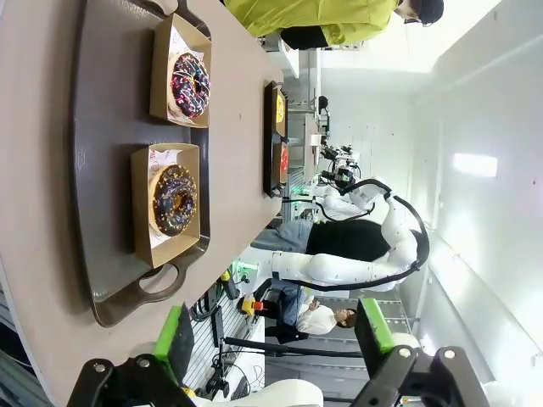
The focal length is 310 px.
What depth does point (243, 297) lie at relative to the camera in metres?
1.285

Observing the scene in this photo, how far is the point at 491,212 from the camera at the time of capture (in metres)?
2.411

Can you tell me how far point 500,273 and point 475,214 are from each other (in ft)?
2.572

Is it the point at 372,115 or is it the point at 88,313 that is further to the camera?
the point at 372,115

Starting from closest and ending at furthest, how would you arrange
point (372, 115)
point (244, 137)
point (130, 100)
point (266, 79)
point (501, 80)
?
point (130, 100) → point (244, 137) → point (266, 79) → point (501, 80) → point (372, 115)

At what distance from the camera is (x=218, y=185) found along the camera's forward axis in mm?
614

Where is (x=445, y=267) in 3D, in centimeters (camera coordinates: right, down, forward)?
(218.6, 74.8, 336.5)

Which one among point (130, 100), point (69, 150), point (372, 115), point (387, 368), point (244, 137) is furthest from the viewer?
point (372, 115)

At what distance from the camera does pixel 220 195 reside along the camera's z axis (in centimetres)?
62.3

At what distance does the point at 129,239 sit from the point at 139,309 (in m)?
0.096

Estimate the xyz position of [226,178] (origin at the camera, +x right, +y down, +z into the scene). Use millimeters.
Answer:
(-96, -63, 653)

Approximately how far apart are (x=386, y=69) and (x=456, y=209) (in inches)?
86.17

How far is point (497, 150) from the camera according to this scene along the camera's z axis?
2.292 m

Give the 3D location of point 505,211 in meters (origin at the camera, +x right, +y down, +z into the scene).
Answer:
(2.072, 0.035, 2.160)

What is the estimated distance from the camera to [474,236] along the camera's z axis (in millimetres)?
2724

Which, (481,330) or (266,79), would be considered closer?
(266,79)

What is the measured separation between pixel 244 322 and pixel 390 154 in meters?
4.111

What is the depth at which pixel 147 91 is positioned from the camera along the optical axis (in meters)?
0.353

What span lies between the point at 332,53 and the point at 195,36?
4.281 meters

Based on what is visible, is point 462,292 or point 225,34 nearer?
point 225,34

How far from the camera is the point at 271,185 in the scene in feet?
3.231

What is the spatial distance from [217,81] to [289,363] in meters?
3.940

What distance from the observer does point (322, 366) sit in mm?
3673
